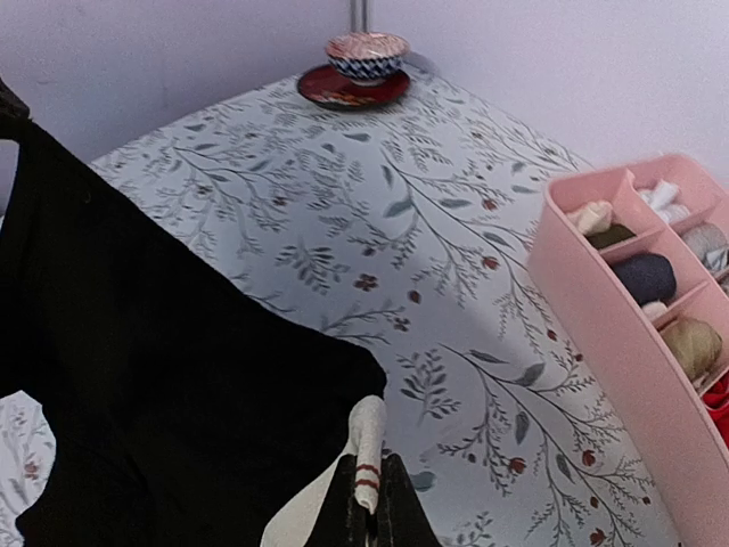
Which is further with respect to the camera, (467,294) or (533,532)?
(467,294)

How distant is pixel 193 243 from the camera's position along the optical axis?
0.33 m

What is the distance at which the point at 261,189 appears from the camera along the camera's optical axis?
37.4 centimetres

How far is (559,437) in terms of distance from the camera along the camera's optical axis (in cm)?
21.9

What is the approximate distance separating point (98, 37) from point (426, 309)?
54.5cm

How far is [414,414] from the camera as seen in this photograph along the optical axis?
23.6 centimetres

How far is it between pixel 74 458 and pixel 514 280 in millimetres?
355

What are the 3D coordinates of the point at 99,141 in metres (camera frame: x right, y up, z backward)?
(-0.405, 0.195, -0.471)

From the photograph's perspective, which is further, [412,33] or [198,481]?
[412,33]

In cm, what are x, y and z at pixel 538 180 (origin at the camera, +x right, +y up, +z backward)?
(18.5, 9.7, -38.3)

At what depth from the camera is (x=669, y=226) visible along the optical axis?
0.828 ft

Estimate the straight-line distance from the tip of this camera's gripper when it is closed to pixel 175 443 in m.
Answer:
0.15

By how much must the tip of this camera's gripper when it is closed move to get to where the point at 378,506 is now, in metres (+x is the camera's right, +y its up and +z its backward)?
(0.001, 0.002, 0.021)

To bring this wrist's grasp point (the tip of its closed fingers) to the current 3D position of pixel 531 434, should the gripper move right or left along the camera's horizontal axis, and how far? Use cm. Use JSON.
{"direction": "right", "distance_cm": 10.6}

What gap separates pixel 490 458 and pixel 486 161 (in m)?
0.31

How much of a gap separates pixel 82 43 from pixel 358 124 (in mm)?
407

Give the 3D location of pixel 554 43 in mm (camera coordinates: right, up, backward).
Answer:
(219, 264, -363)

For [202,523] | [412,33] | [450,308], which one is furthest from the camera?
[412,33]

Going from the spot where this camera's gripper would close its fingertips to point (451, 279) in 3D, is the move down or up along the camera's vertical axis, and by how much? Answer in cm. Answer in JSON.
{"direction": "up", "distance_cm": 4.5}

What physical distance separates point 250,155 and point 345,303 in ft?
0.75

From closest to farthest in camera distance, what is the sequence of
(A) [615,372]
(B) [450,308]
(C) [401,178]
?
(A) [615,372]
(B) [450,308]
(C) [401,178]

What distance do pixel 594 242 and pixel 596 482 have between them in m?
0.18

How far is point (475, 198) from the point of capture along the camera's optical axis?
36.3 centimetres

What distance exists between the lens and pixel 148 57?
443 mm

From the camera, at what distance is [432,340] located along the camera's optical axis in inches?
10.61

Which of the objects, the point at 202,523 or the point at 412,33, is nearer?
the point at 202,523

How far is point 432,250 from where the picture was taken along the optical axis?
0.32 meters
